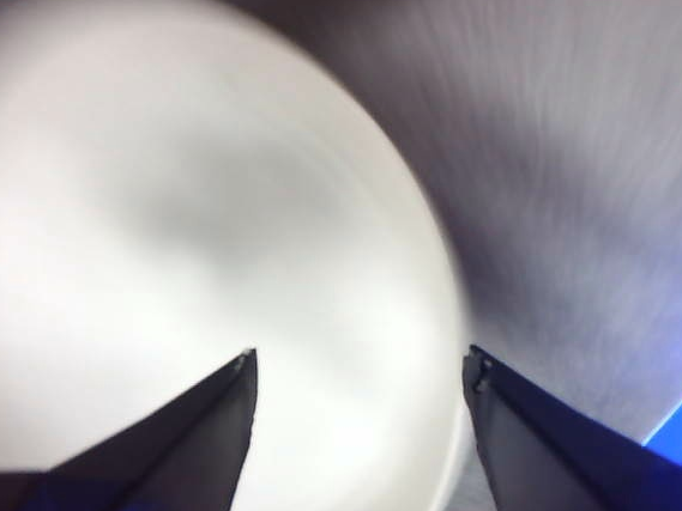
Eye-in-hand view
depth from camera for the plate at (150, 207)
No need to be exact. around 199 millimeters
